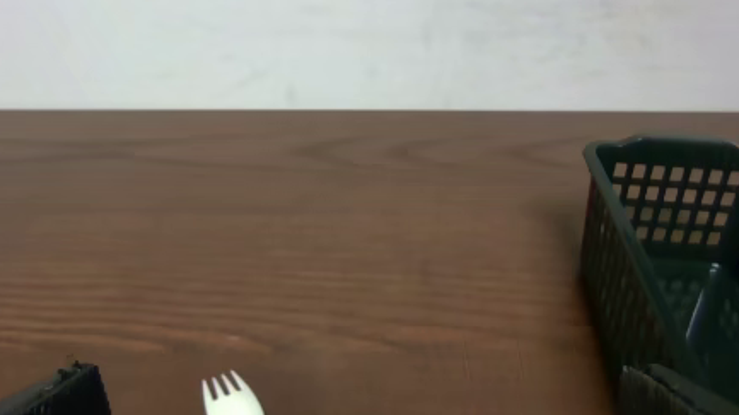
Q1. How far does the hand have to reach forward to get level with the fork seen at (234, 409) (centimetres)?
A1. 13

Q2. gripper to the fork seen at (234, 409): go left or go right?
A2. left

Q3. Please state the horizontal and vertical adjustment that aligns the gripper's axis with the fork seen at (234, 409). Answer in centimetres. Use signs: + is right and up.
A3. [-6, -14]

